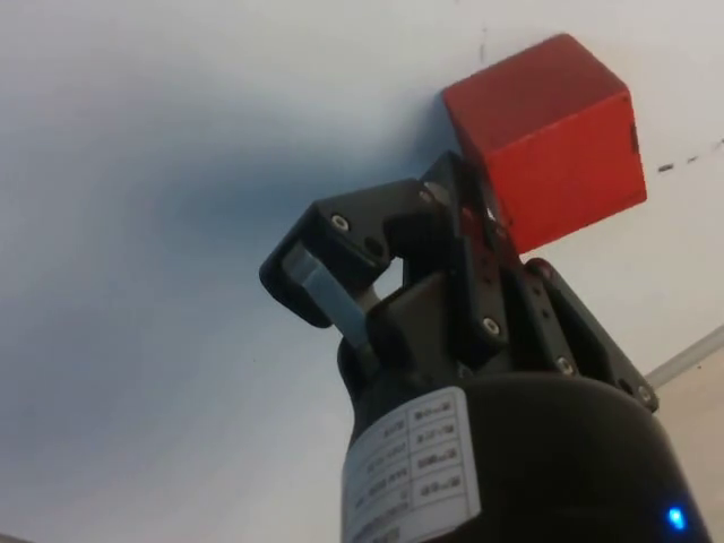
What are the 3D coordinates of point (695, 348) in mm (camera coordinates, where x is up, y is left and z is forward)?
(-37, -185, 389)

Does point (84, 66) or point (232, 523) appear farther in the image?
point (232, 523)

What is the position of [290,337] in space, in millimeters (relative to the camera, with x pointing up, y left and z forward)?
(-26, 36, 332)

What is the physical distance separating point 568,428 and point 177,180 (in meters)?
0.195

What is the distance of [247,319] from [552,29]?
177mm

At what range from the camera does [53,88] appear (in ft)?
0.762

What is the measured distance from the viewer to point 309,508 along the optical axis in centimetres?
43.6

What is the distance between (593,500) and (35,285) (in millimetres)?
246

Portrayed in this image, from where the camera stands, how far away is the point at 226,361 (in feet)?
1.095

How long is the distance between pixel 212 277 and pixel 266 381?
75mm

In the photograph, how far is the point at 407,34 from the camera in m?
0.245

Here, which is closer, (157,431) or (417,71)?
(417,71)

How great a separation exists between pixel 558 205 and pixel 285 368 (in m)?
0.170

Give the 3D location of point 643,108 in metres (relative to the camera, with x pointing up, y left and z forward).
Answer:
(0.069, -0.110, 0.273)

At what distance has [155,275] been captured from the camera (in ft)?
0.953

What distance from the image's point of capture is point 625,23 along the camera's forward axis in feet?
0.816

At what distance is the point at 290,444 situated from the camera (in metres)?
0.388

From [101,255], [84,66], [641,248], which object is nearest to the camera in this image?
[84,66]

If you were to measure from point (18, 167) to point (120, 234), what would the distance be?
0.143ft

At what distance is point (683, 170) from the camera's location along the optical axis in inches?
11.73

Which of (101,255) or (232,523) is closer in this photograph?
(101,255)

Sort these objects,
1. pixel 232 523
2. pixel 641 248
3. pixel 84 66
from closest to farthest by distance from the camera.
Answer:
pixel 84 66 < pixel 641 248 < pixel 232 523

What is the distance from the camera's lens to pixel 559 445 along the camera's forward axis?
0.110m
